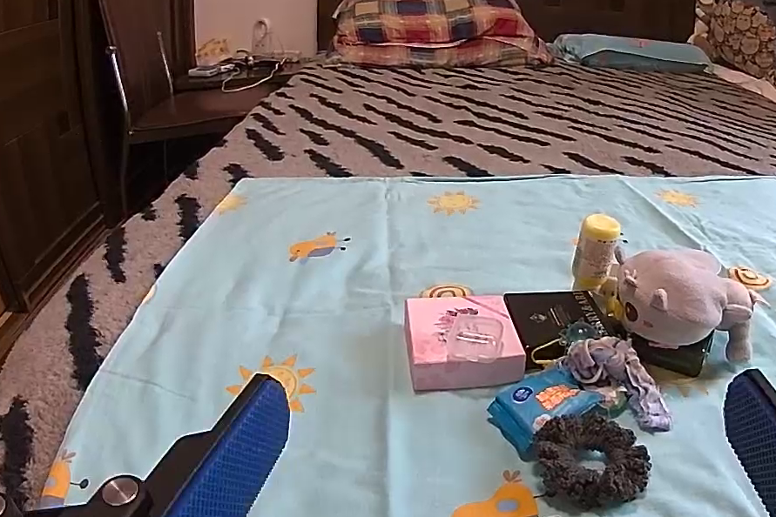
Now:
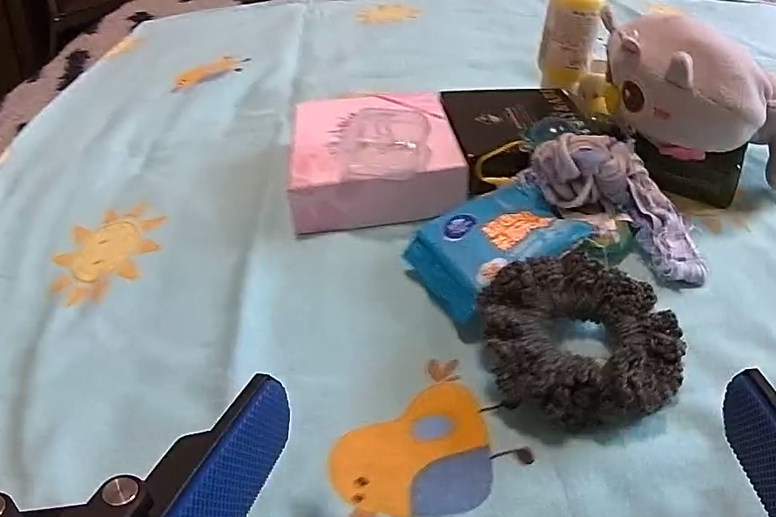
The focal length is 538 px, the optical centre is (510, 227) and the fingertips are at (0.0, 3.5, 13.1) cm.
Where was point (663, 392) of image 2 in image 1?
[634, 489]
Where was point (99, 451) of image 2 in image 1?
out of view
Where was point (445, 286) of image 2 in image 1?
[513, 429]
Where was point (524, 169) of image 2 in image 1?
[561, 356]
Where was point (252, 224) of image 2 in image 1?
[384, 383]
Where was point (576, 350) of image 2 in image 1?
[588, 466]
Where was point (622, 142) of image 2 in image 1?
[623, 340]
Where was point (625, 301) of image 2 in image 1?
[617, 440]
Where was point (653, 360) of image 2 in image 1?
[630, 472]
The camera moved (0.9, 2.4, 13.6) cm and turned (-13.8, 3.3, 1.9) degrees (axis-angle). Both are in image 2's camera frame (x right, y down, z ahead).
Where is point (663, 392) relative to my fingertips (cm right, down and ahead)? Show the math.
In image 1: (634, 489)
Lens distortion: too large to triangulate
Depth by eye ≈ 14.6 cm
Right of the camera ≈ 4.4 cm
Down from the camera ≈ 4.8 cm
From the fingertips = (right, down, depth) - fingertips = (4.4, 4.8, 14.6) - (0.0, 3.5, 13.1) = (4.4, 1.3, 1.5) cm
Between the fingers? maybe
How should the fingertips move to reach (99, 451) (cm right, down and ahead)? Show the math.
In image 1: out of view, so can't triangulate
Depth by eye ≈ 12.3 cm
Right of the camera ≈ -13.1 cm
Down from the camera ≈ 7.2 cm
From the fingertips = (right, down, depth) - fingertips = (-13.1, 7.2, 12.3) - (0.0, 3.5, 13.1) = (-13.1, 3.7, -0.8) cm
Between the fingers? no
